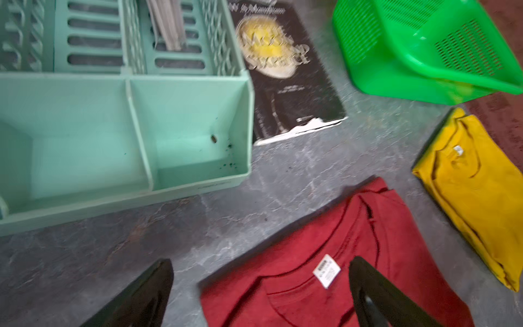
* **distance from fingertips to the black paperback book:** 20.6 centimeters.
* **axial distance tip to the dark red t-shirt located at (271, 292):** 4.3 centimeters.
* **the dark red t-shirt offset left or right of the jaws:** 1.1 centimeters to the right.
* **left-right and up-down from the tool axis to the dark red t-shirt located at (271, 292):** 1.1 centimeters to the right / 9.8 centimeters down.
